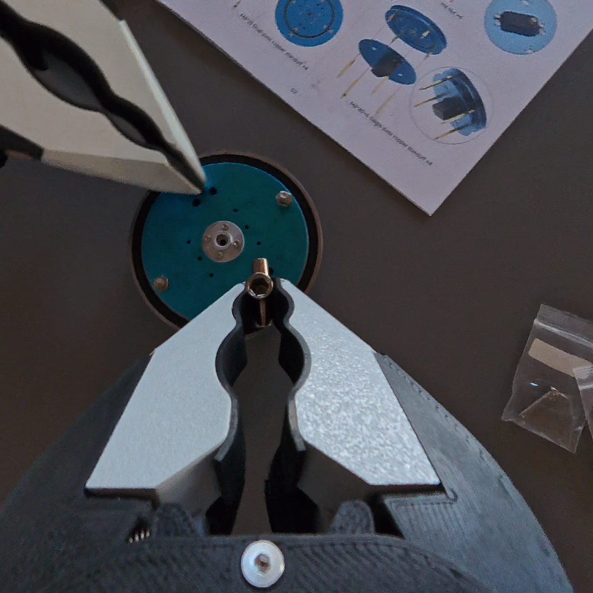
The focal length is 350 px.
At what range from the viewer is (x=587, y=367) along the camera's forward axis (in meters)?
0.193

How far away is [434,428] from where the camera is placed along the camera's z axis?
0.076m

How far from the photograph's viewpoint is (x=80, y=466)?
0.062 meters

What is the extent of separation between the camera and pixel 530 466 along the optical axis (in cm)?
18.5

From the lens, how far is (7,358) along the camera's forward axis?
0.588 ft

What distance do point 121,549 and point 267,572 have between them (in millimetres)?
22

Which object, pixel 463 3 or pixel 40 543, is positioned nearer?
pixel 40 543

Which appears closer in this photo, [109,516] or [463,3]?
[109,516]

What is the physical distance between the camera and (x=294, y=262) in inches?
6.67

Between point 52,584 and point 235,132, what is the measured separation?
21.1 centimetres

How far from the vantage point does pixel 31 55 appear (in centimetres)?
13.6

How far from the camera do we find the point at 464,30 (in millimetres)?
223

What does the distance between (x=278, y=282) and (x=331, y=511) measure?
0.079 meters

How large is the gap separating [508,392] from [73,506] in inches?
7.90

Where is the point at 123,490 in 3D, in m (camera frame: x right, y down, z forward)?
(-0.032, 0.035, 0.059)

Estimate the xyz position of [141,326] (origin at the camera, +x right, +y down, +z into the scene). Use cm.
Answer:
(-8.6, 1.7, 18.7)
